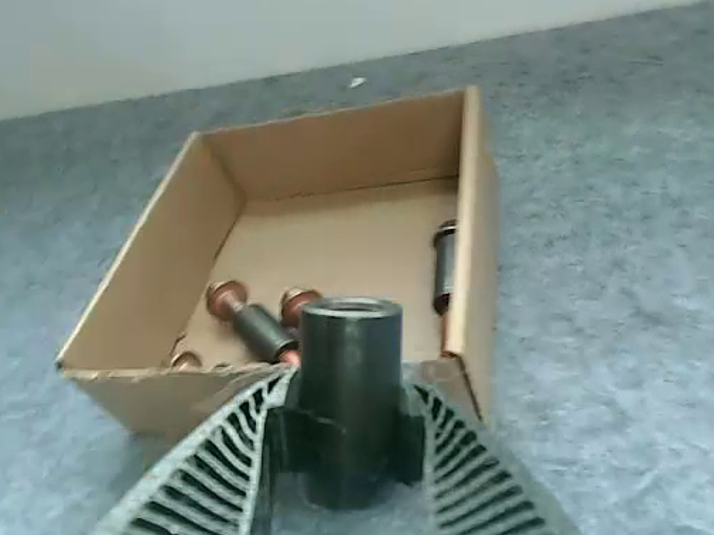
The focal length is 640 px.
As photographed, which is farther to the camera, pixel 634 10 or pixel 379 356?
pixel 634 10

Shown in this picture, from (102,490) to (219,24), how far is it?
0.343 metres

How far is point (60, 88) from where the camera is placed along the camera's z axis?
0.560 meters

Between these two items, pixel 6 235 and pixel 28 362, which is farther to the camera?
pixel 6 235

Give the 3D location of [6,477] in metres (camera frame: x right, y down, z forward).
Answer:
(-0.150, 0.090, 0.281)

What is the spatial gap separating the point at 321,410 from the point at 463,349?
0.090 metres

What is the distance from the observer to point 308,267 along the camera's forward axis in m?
0.315

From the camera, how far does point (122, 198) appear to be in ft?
1.412

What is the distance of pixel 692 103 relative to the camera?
315mm

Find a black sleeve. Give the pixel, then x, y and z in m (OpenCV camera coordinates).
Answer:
(345, 395), at (-0.002, 0.022, 0.110)

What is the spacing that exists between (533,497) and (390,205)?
0.821 ft

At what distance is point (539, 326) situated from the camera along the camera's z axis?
9.86 inches

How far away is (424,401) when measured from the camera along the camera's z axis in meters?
0.119

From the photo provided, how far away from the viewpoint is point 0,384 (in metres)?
0.327

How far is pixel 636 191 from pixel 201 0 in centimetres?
33.7

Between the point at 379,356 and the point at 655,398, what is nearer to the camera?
the point at 379,356

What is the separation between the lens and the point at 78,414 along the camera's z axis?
0.295 meters

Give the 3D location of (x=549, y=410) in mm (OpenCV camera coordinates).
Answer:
(68, 51, 224)
